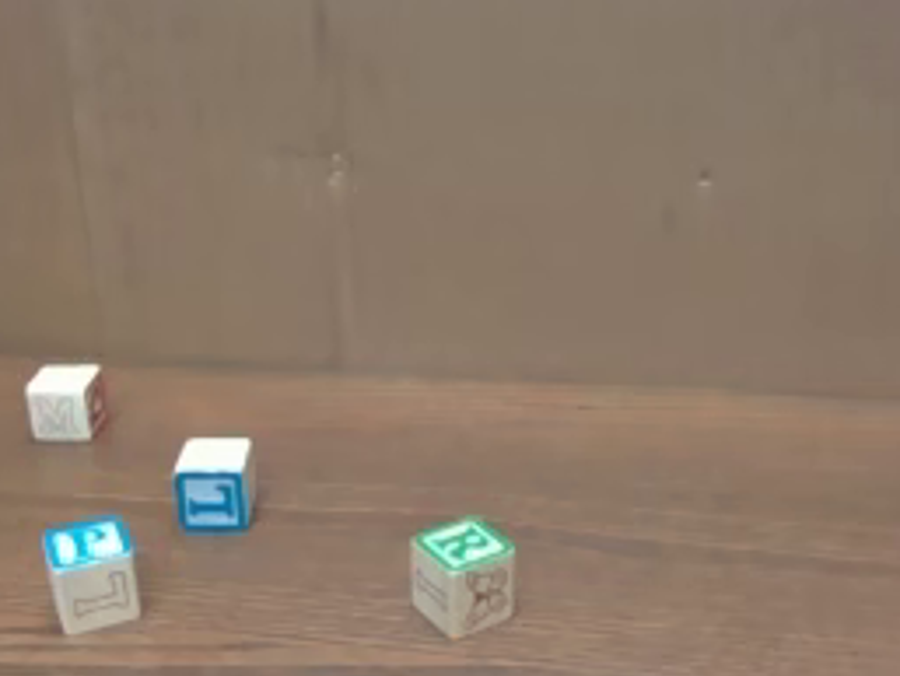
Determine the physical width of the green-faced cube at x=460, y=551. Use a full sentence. The breadth of the green-faced cube at x=460, y=551 is about 1.5 inches.
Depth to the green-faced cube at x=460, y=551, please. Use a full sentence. By my estimate, the green-faced cube at x=460, y=551 is 16.4 inches from the camera.
